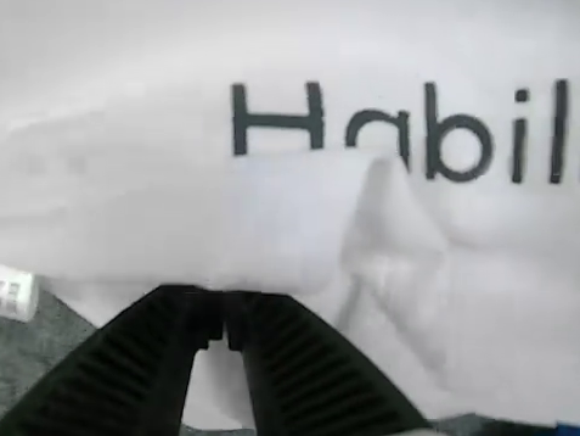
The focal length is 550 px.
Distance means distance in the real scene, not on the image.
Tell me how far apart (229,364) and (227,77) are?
75 mm

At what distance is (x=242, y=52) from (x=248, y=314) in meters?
0.06

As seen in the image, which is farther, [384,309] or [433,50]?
[384,309]

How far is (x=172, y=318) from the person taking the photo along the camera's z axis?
0.380ft

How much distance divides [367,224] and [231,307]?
0.121 feet

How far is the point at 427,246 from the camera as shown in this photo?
13.2 cm

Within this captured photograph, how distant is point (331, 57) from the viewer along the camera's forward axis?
0.12 meters

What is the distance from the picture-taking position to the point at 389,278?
136 millimetres

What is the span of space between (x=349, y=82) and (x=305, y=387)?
0.06 meters

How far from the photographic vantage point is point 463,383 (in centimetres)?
14.2

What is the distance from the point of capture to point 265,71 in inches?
4.66

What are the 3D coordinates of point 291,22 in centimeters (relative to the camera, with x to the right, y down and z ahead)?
(0.0, -4.1, 11.5)

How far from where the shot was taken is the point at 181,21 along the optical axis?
0.12 m

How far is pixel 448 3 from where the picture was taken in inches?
4.48

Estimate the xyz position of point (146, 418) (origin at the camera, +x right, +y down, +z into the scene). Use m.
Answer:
(-0.023, 0.032, 0.087)

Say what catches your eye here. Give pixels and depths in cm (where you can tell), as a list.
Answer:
- white shirt (236, 45): 11.7 cm
- small label (0, 291)

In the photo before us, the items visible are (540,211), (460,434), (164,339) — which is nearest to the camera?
(164,339)

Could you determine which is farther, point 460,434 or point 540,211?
point 460,434
